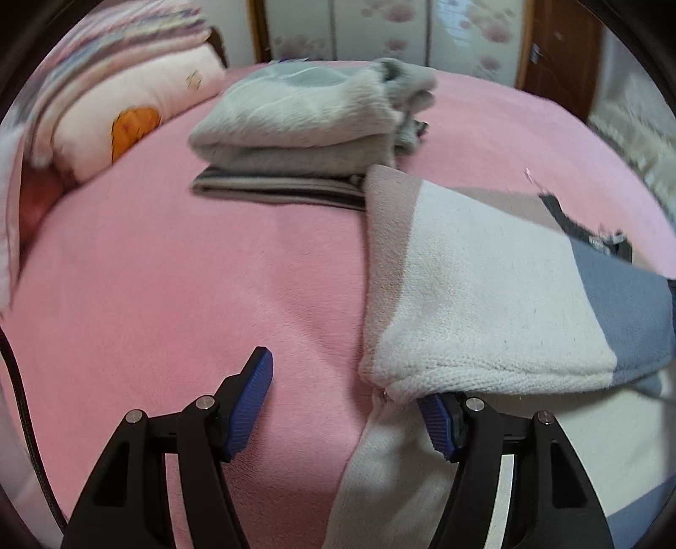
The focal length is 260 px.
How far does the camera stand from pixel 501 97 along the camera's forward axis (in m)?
0.587

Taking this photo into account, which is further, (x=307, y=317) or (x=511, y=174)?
(x=511, y=174)

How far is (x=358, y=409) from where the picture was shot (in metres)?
0.122

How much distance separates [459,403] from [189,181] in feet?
1.144

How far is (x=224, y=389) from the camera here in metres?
0.085

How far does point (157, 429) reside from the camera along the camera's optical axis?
0.062 meters

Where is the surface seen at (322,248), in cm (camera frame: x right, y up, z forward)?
(-1.1, 2.8, 19.0)

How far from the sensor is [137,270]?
188 mm

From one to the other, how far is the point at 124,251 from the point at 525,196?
1.368 ft

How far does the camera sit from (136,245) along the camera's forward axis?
20.9 centimetres

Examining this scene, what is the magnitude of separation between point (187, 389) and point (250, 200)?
182 millimetres

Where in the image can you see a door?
(562, 55)

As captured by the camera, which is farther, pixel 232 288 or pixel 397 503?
pixel 232 288

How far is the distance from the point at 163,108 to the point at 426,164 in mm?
725

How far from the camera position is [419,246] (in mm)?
141

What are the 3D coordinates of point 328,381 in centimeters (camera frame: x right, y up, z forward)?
(-0.5, -5.1, 13.2)

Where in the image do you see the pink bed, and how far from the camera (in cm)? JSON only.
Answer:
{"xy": [190, 275], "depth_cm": 18.1}

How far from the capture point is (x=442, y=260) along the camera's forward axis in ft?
0.436

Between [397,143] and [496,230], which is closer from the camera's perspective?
[496,230]

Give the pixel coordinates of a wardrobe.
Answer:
(380,30)
